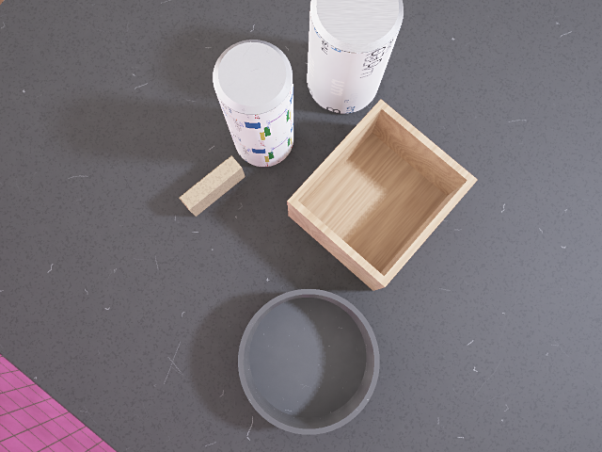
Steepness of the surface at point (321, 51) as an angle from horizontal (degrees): 90°
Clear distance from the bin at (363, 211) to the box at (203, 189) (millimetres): 52 mm
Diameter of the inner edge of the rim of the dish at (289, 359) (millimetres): 102 mm
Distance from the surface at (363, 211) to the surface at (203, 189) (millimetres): 139 mm
